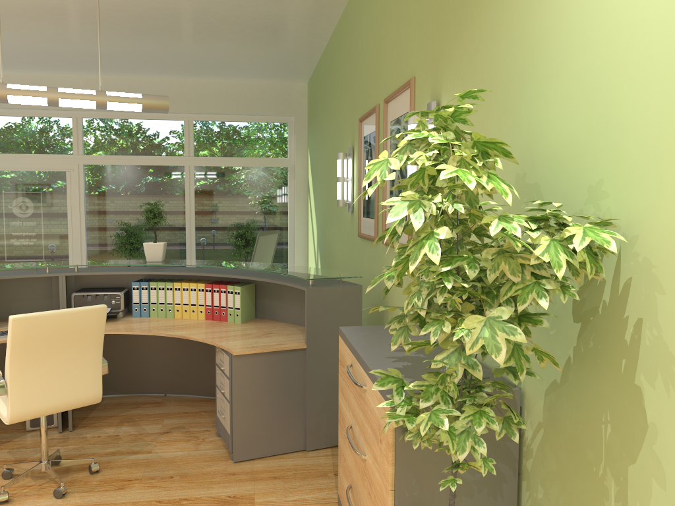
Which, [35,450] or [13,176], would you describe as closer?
[35,450]

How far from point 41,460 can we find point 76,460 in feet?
0.61

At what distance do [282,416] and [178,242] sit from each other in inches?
236

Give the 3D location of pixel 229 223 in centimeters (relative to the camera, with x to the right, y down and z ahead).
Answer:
(-171, -47, 930)

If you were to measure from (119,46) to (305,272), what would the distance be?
15.3ft

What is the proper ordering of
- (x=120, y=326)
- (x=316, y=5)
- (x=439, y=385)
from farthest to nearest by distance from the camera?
(x=316, y=5) → (x=120, y=326) → (x=439, y=385)

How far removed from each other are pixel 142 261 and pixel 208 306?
76 cm

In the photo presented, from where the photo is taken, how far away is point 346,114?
561 cm

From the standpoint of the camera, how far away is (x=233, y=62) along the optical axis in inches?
309

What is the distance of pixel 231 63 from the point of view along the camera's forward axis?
7.90 meters

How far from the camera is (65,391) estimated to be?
320 cm

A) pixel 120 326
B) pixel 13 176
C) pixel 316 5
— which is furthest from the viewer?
pixel 13 176

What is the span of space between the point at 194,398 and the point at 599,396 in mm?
3858

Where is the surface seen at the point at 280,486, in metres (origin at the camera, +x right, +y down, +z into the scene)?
(-0.33, 1.34, 3.34)

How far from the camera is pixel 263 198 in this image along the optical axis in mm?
9354

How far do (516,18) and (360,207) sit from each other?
2.91m

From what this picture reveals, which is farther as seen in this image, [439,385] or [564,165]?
[564,165]

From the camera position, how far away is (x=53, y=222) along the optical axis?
8.90 meters

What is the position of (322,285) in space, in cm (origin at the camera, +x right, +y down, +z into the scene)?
(-10, 21, 384)

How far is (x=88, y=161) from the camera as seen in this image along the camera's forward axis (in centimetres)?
889

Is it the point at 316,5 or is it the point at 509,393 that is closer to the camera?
the point at 509,393

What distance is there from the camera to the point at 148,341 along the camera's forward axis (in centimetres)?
489

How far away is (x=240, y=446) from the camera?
3.64m
